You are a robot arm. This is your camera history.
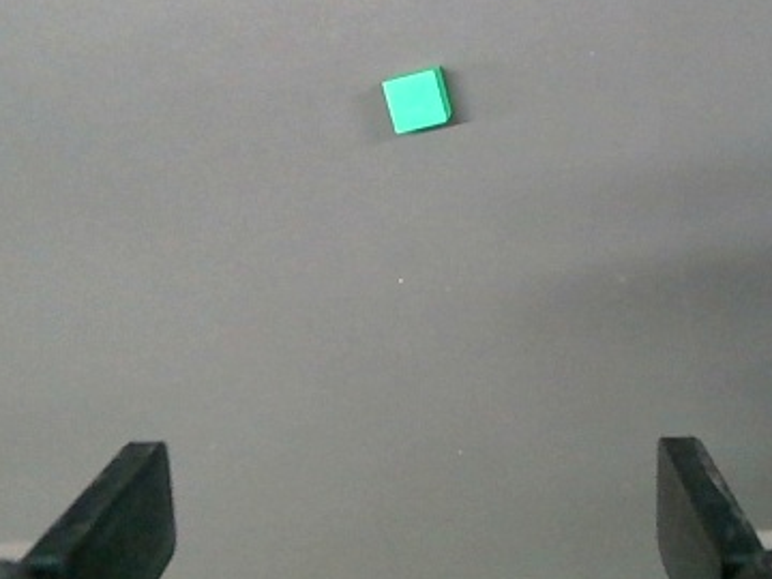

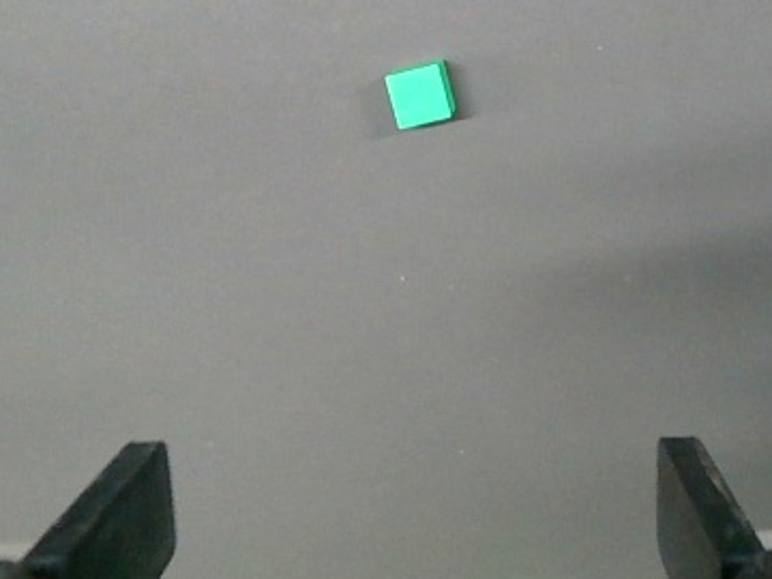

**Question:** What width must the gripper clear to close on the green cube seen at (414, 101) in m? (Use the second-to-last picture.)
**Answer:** A gripper closing on the green cube seen at (414, 101) needs an opening of about 0.045 metres.

